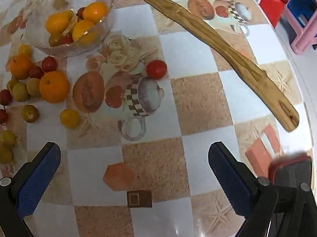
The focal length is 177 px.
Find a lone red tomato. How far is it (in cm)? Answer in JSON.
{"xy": [157, 69], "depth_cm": 18.8}
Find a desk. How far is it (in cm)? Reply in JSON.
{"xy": [195, 59], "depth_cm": 20.3}
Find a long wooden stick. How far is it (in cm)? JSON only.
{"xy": [195, 22], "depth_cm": 21.1}
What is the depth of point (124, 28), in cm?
23.2
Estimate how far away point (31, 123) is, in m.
0.201
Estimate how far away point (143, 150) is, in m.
0.175
